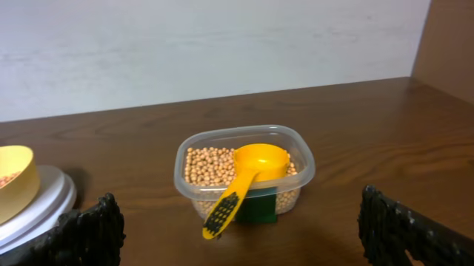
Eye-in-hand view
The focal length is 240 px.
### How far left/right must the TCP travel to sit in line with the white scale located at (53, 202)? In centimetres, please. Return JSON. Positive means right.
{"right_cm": -22.4}

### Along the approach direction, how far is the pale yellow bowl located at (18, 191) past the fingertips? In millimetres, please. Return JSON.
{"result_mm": 140}

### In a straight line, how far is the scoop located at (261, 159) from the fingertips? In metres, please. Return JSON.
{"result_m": 0.207}

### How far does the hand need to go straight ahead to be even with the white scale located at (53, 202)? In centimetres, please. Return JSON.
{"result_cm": 15.8}

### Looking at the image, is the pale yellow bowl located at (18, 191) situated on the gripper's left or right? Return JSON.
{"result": "left"}

